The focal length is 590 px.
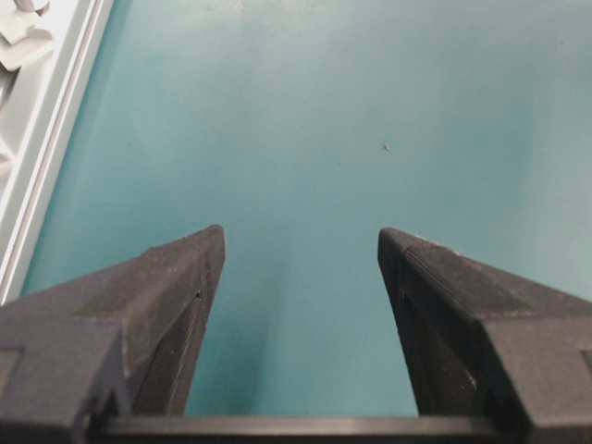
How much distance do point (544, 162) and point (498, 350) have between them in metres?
0.161

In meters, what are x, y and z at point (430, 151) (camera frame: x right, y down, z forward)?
(0.056, -0.026, 0.229)

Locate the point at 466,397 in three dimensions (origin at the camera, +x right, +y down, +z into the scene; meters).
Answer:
(0.038, 0.037, 0.122)

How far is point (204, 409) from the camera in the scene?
0.632ft

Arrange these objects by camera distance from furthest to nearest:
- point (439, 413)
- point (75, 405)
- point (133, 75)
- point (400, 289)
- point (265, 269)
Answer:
point (133, 75) > point (265, 269) > point (400, 289) > point (439, 413) > point (75, 405)

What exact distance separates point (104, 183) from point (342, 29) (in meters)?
0.116

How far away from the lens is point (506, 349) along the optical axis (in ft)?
0.293

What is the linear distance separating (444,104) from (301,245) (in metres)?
0.084

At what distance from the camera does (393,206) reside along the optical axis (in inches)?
8.67

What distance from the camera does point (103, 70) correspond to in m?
0.236

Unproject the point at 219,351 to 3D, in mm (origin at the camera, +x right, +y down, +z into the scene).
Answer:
(-22, 45, 200)

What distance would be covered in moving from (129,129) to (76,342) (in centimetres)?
15.0

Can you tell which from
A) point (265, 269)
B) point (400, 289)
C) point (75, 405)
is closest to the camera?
point (75, 405)

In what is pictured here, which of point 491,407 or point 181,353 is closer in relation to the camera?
point 491,407

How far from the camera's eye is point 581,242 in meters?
0.218

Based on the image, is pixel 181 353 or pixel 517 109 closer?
pixel 181 353

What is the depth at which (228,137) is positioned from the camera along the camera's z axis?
0.228 meters

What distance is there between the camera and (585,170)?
22.8 cm

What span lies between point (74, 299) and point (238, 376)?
0.345 feet

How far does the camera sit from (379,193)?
0.728ft

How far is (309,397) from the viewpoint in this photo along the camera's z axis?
0.641 feet

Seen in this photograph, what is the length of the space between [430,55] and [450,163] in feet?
0.161

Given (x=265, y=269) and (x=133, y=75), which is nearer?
(x=265, y=269)
